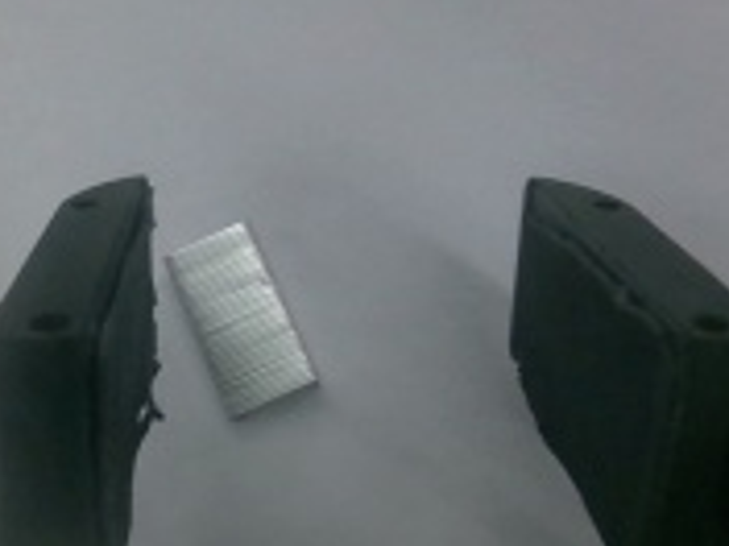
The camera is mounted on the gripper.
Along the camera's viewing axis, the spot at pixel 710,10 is 139 millimeters out.
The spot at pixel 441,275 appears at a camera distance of 130 millimeters.
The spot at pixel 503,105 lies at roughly 135 millimeters from the camera.
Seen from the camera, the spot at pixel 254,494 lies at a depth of 123 millimeters.
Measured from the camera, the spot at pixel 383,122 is 135 millimeters away.
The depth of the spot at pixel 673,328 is 72 millimeters.
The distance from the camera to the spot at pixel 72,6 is 139 millimeters.
